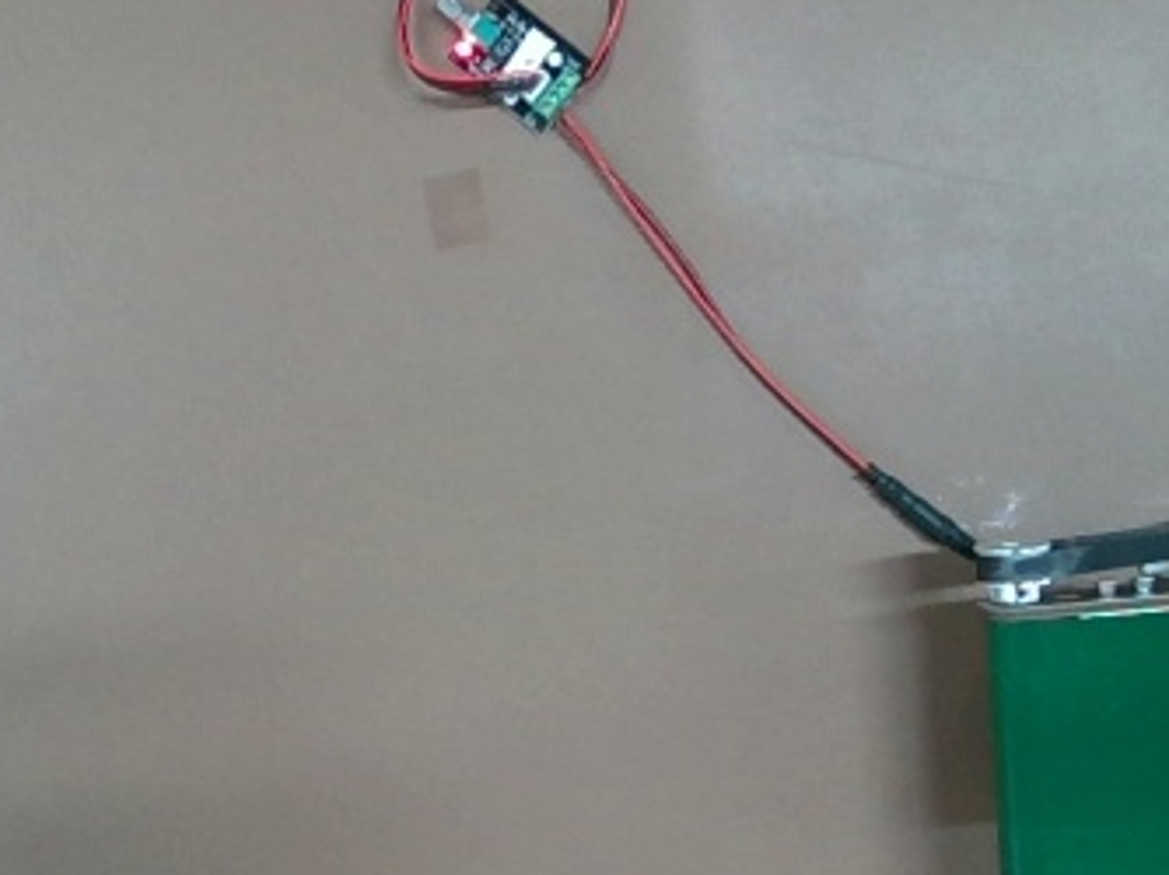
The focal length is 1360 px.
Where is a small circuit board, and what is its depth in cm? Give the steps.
Pixel: (498, 43)
Edges: (456, 2), (568, 102)
Span in pixels = √((568 − 456)² + (102 − 2)²) = 150 px
Physical span ≈ 6.2 cm
Distance from the camera = focal length × physical span ÷ span in pixels = 1360 × 6.2 ÷ 150 = 56.2 cm
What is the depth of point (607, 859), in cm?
57.9
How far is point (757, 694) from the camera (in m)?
0.571
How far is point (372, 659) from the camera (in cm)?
57.4
